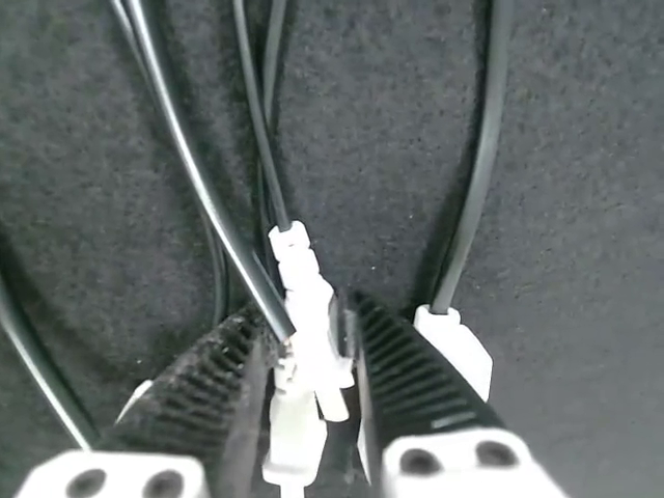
is pixel 129,269 behind pixel 592,267 depth-wise -> No
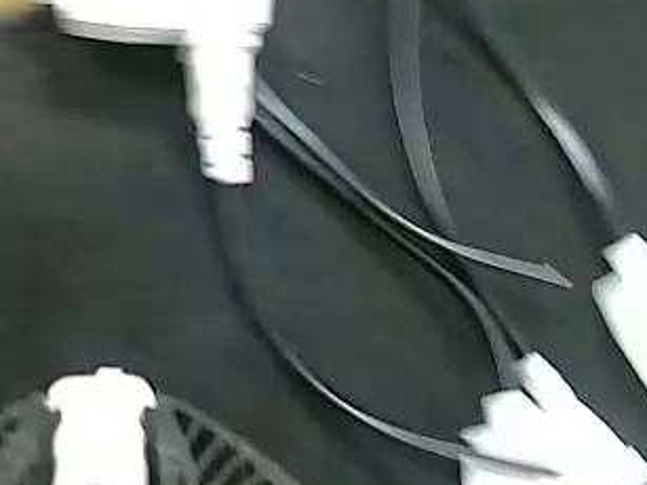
is pixel 395,462 behind the small white plug at 97,473 depth-wise -> Yes
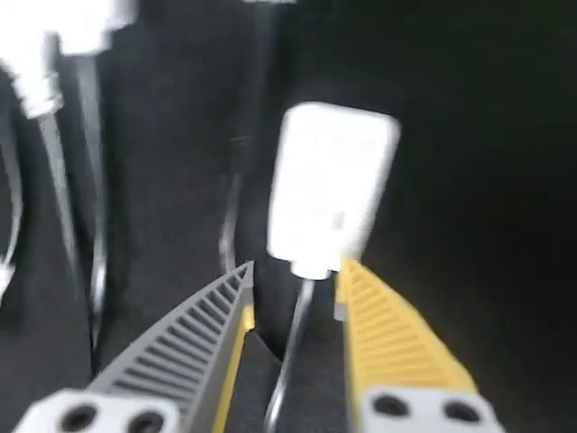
is pixel 16,224 behind the outlet socket at 329,185 depth-wise -> Yes
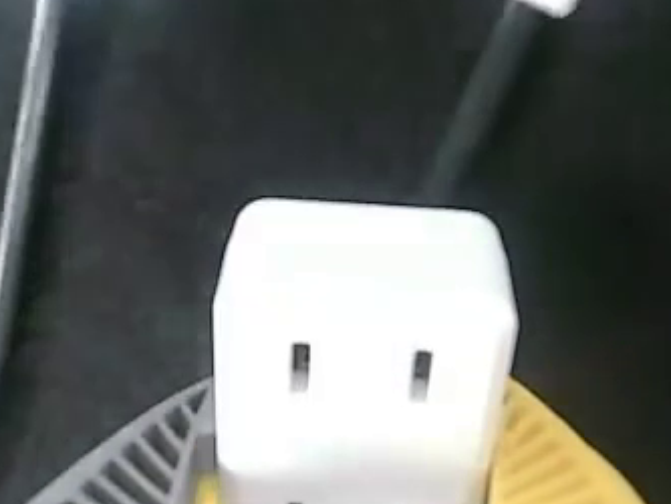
is pixel 47,261 behind the white outlet socket at 365,321 depth-wise -> Yes
